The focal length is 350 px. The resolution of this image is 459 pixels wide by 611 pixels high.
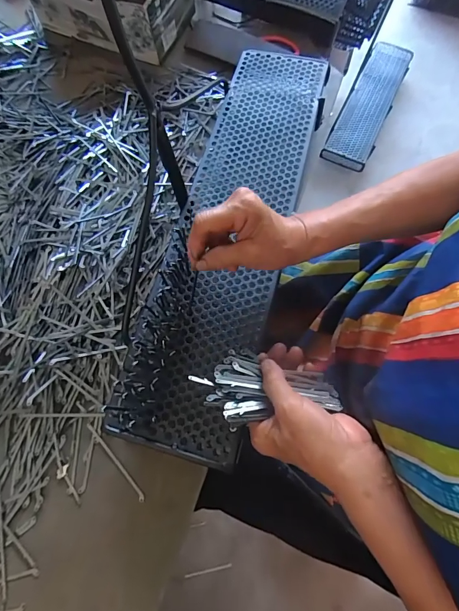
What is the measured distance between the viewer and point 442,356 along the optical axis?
0.233 metres

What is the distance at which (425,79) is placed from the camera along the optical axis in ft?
4.234

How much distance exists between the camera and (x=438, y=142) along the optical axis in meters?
1.239

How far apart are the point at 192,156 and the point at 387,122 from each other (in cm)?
97.9

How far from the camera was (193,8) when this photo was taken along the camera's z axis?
0.644 metres

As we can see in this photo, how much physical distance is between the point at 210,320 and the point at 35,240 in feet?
0.969

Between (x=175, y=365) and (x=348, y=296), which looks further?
(x=348, y=296)

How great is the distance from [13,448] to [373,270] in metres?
0.503

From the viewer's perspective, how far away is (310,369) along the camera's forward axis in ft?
1.201

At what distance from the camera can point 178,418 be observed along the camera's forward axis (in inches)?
15.25

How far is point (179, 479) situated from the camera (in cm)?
45.1

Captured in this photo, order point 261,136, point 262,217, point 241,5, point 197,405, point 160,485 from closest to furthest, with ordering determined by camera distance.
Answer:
point 262,217
point 197,405
point 160,485
point 261,136
point 241,5

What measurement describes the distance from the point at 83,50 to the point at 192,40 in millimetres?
225

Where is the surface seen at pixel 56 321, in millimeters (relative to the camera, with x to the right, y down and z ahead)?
(-223, 18, 456)

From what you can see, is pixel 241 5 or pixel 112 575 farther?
pixel 241 5

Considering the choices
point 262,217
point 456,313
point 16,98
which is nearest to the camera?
point 456,313

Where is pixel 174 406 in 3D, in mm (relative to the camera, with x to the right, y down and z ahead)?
(-59, 104, 391)

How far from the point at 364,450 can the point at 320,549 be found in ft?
0.822

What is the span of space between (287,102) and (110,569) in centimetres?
64.3

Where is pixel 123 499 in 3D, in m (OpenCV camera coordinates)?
(-0.126, 0.223, 0.443)

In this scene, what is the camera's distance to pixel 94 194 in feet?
1.722

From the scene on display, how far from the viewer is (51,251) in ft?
1.599

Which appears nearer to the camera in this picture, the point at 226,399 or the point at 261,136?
the point at 226,399
